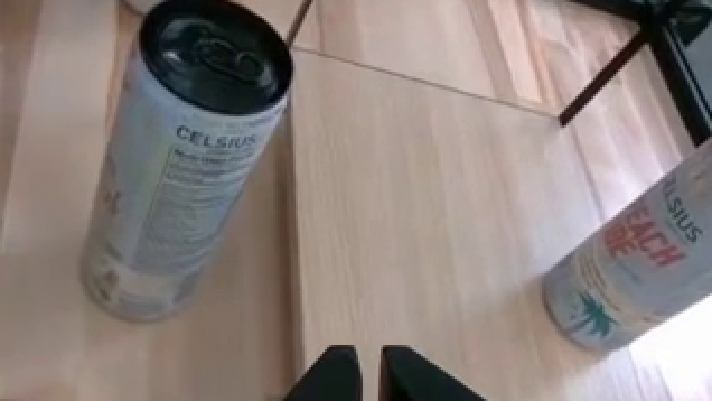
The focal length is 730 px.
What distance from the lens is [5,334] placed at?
1.029ft

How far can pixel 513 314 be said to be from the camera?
390 millimetres

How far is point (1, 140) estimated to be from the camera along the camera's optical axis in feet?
1.216

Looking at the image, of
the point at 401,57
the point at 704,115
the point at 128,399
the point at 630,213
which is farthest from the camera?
the point at 704,115

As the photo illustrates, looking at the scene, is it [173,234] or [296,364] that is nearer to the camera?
[173,234]

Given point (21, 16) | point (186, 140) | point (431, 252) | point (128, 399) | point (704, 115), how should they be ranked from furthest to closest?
point (704, 115)
point (21, 16)
point (431, 252)
point (128, 399)
point (186, 140)

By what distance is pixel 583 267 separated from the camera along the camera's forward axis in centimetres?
38.0

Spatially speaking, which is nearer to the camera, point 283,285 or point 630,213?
point 630,213

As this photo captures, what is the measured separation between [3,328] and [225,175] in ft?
0.459

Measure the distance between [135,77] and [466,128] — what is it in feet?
0.865

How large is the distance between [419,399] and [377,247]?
0.961 ft

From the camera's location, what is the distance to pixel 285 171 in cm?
39.5

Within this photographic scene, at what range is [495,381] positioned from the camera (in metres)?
0.358

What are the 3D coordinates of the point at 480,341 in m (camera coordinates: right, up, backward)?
(0.063, -0.072, -0.369)

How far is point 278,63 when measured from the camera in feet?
0.853

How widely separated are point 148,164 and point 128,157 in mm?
11

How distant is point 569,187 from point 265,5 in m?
0.244

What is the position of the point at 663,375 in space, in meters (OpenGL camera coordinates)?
(0.200, -0.114, -0.475)

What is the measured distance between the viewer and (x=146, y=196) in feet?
0.883

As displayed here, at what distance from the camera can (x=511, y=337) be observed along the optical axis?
379mm

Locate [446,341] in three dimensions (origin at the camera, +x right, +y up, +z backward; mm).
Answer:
(45, -70, -360)

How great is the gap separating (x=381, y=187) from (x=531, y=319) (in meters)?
0.108

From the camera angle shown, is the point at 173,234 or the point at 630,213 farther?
the point at 630,213
